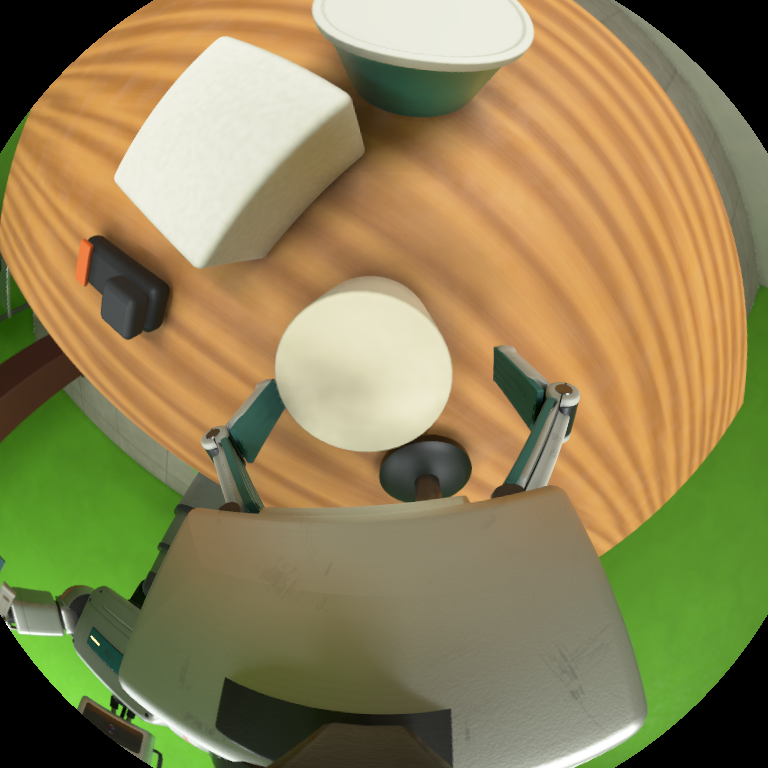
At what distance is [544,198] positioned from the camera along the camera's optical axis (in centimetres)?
15.8

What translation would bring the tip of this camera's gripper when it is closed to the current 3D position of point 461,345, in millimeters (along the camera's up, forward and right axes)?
(29, 51, 67)

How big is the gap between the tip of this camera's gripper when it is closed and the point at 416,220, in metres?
0.121

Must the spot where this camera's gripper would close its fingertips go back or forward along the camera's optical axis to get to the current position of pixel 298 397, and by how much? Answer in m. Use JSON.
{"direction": "back", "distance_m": 0.028}

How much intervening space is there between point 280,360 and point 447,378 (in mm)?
90

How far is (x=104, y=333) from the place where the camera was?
0.214m

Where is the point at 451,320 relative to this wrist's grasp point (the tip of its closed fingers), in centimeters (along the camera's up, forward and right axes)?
(4.8, 4.0, 5.6)

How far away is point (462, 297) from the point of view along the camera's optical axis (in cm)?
20.3

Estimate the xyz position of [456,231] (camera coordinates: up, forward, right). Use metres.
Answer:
(0.116, 0.179, 0.055)

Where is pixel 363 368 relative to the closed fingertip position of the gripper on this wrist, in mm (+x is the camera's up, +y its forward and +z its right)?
(4, -37, -10)

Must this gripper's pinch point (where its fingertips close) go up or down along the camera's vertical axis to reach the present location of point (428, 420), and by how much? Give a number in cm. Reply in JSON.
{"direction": "down", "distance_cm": 2.5}

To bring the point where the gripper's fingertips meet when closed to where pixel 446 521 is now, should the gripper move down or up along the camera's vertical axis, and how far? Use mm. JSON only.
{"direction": "down", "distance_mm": 30}

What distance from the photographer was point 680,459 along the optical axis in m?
0.318

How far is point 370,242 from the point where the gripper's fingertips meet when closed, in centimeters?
10.5

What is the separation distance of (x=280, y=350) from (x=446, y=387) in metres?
0.092

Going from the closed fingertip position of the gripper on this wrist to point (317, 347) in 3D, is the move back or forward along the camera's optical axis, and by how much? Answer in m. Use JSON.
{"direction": "back", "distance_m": 0.042}

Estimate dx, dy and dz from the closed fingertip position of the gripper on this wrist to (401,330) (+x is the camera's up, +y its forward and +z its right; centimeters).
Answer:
(2.2, -4.6, 0.9)

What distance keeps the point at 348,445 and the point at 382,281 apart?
0.106 meters

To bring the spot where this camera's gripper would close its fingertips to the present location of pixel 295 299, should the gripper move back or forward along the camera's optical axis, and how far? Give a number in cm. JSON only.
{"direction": "forward", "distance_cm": 3.4}

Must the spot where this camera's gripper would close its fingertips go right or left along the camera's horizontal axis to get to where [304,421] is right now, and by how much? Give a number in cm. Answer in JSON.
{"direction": "left", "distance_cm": 4.7}
